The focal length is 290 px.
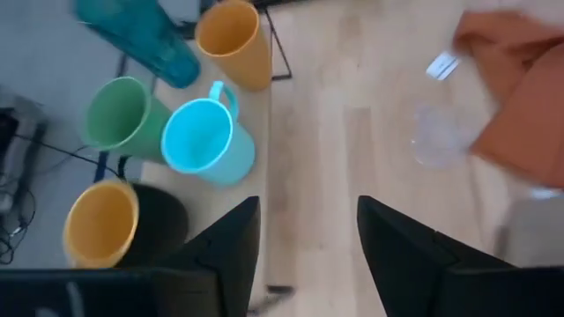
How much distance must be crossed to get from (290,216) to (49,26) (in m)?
2.841

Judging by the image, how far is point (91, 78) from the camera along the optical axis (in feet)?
6.436

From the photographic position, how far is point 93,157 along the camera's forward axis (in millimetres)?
1713

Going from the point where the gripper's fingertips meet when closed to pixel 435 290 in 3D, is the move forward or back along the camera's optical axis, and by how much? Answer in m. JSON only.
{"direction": "back", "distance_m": 0.049}

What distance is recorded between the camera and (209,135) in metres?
0.348

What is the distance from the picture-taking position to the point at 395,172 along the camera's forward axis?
1.557 ft

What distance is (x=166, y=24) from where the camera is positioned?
35.7cm

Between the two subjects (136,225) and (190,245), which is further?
(136,225)

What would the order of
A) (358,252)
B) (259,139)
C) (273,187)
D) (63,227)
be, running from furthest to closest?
(63,227)
(273,187)
(358,252)
(259,139)

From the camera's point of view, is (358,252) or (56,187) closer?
(358,252)

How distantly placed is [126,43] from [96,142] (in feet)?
0.436

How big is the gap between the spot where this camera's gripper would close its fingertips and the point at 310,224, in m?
0.383

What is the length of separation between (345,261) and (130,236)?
1.036 feet

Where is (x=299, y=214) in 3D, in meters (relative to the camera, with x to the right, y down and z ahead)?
(0.026, 0.091, 0.490)

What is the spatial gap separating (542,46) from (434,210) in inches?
12.33

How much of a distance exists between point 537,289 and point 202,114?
32.4cm

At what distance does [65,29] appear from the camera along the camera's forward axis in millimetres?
2203

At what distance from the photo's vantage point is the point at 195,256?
0.062 metres

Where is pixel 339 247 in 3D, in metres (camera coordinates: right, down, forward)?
(0.089, 0.139, 0.459)

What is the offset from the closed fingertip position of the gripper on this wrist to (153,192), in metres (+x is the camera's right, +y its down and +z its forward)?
(-0.150, 0.014, 0.196)

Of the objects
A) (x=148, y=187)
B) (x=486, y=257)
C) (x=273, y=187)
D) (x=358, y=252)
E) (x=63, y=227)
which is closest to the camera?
(x=486, y=257)

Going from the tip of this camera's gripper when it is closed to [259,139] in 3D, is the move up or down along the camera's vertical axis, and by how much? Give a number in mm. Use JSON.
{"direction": "up", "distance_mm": 49}

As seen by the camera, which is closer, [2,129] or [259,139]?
[259,139]

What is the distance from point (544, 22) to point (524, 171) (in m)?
0.251

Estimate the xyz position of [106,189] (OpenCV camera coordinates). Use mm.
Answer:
(-185, 29, 294)

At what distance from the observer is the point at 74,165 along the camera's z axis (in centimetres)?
173.0

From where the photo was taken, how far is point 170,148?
0.309 m
